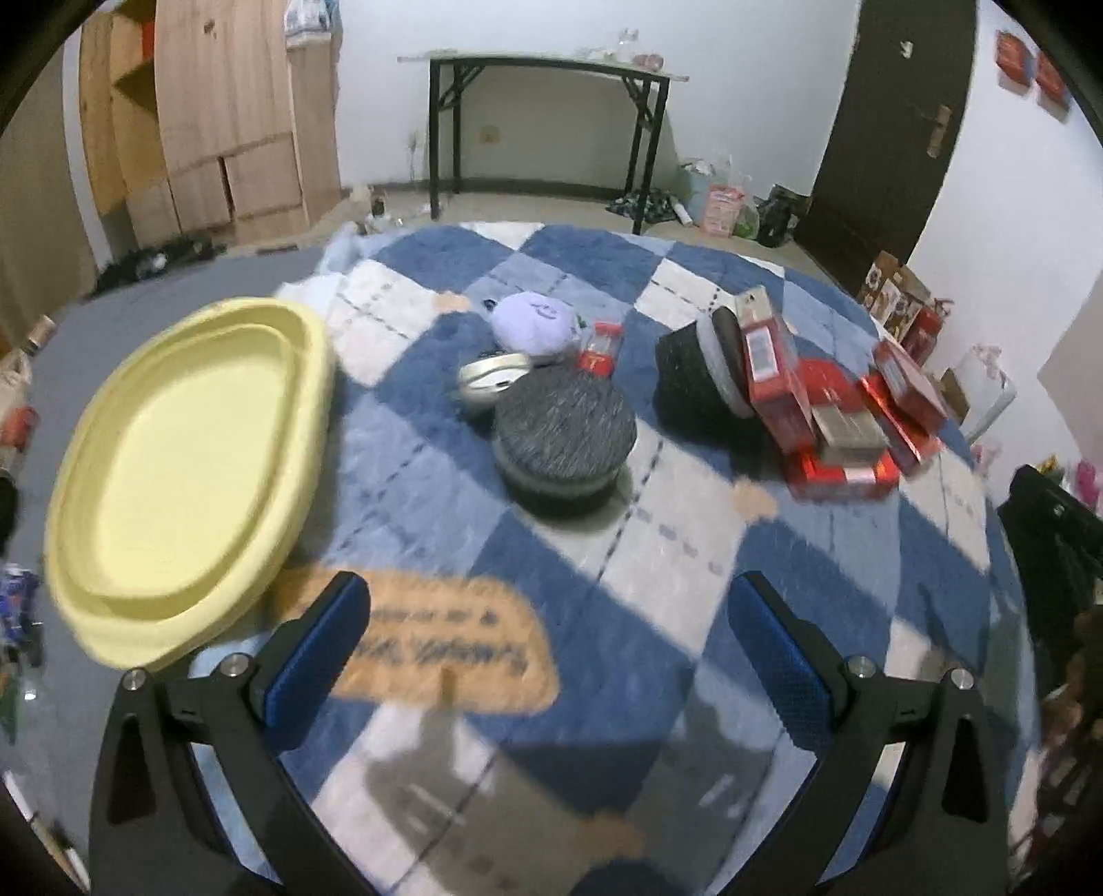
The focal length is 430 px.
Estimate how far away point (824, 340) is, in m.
0.34
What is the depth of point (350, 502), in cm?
22.1
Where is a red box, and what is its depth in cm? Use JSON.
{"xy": [897, 374], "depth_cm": 25.0}
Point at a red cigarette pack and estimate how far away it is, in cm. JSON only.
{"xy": [779, 400], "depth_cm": 19.2}
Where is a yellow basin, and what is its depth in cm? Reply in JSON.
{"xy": [189, 468], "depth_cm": 21.9}
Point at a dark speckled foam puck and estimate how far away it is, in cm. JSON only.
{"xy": [564, 427], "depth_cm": 20.1}
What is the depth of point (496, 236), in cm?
38.3
